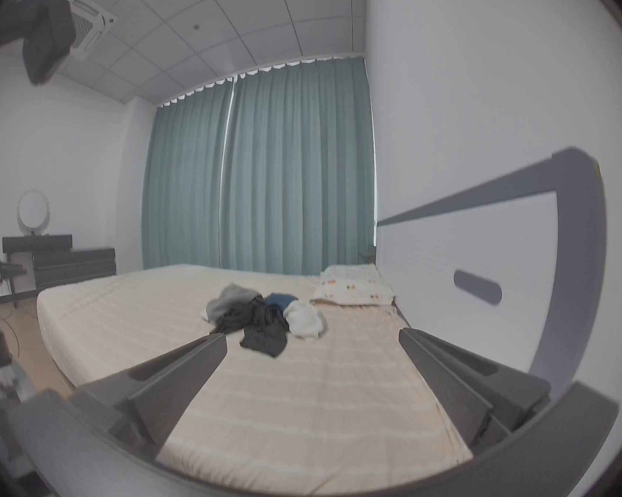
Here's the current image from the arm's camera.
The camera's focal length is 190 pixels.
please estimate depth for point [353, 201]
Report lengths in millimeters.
Looks like 1833 millimeters.

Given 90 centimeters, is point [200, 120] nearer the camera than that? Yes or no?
no

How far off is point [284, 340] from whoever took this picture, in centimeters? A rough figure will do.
Depth: 60 centimeters.

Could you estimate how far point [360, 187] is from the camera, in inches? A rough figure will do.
Roughly 71 inches.

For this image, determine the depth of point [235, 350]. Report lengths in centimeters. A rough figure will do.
The camera is 54 centimeters from point [235, 350].

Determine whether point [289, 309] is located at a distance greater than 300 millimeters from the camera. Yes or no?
yes

